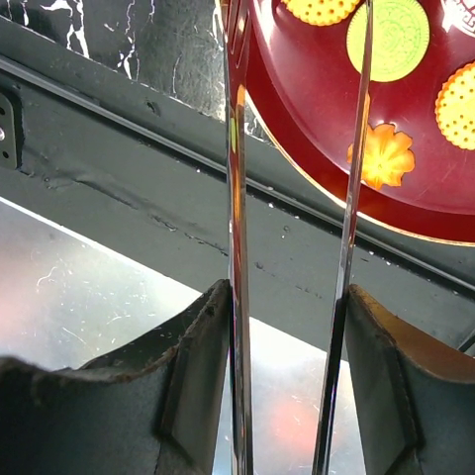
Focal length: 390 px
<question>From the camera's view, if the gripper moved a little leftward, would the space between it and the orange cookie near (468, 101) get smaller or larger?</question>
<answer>Larger.</answer>
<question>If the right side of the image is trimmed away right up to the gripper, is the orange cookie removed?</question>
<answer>Yes.</answer>
